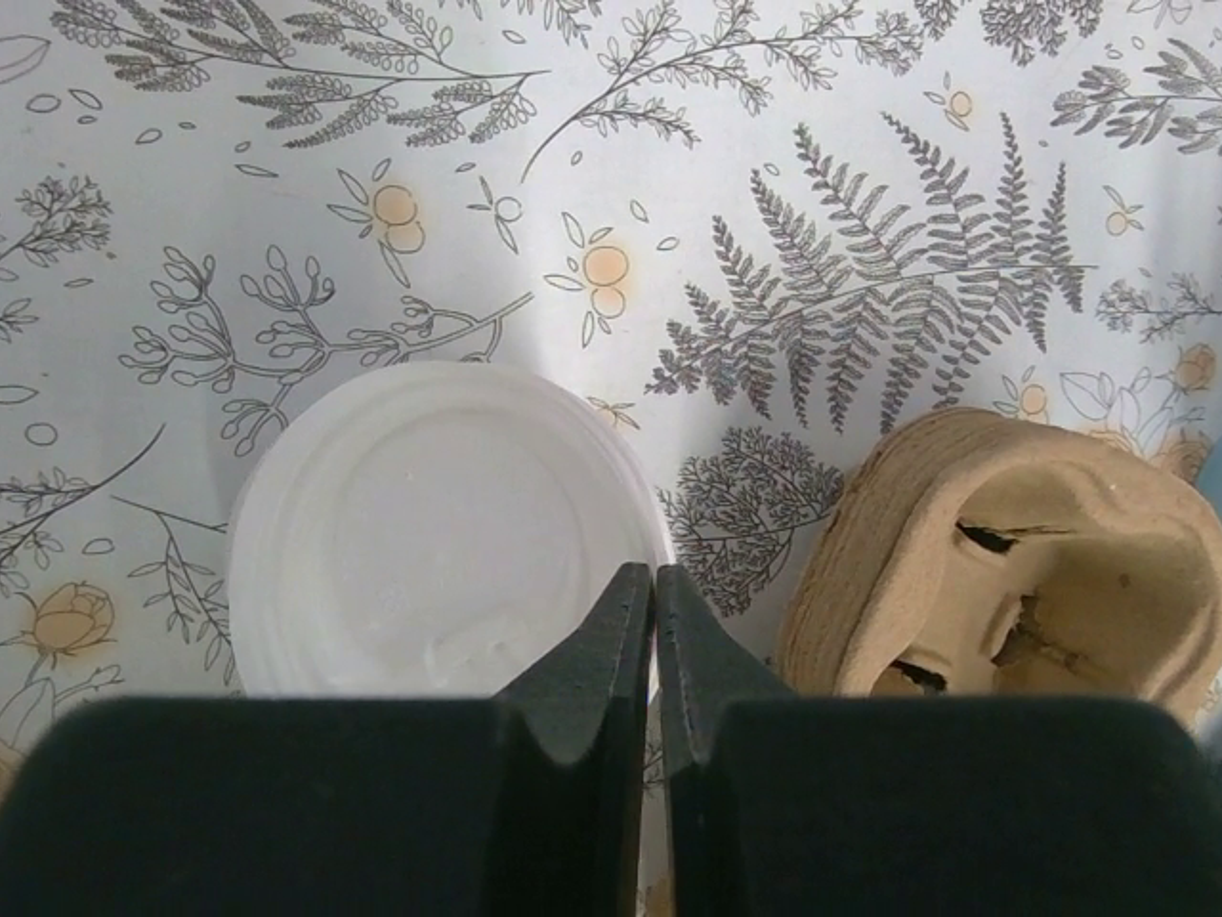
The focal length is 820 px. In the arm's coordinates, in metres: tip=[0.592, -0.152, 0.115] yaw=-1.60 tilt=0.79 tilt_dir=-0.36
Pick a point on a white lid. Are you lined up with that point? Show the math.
White lid: pixel (428, 535)
Spot straight below the gripper: (608, 530)
Error right in the image ~ -0.038 m
Error up in the image ~ 0.001 m
Image right, in the arm's axes = (cos(yaw), sin(yaw)) = (cos(-1.60), sin(-1.60)) = (-0.029, -1.000)
Image up, in the arm's axes = (-sin(yaw), cos(yaw)) = (1.000, -0.029)
Move = error right * image right + error up * image up = -0.038 * (-0.029, -1.000) + 0.001 * (1.000, -0.029) = (0.002, 0.038) m
Target = tip + move = (0.592, -0.152) + (0.002, 0.038) = (0.594, -0.114) m
Length of the move = sqrt(0.002**2 + 0.038**2) = 0.038 m
Lined up (within 0.02 m)? 0.038 >= 0.02, so no
